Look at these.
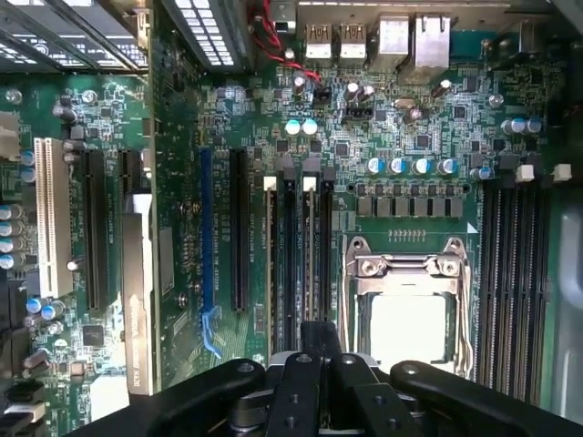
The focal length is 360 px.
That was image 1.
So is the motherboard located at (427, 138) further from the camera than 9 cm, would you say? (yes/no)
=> Yes
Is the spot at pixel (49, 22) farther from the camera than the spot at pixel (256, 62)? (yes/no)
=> No
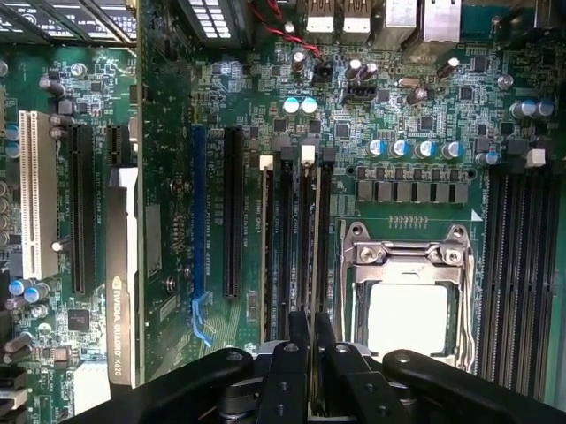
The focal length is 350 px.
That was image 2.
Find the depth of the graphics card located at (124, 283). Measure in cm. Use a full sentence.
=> The camera sees the graphics card located at (124, 283) at a depth of 12.3 cm.
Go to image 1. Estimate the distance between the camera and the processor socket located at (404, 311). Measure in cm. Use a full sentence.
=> The depth at the processor socket located at (404, 311) is 20.3 cm.
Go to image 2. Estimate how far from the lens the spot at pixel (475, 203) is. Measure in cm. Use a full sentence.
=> The spot at pixel (475, 203) lies at roughly 19.1 cm from the camera.
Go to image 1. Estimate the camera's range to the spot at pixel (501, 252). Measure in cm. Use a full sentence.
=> Seen from the camera, the spot at pixel (501, 252) lies at a depth of 20.6 cm.
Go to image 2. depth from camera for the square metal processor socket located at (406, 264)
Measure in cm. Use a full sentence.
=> The estimated depth of the square metal processor socket located at (406, 264) from the camera is 18.7 cm.
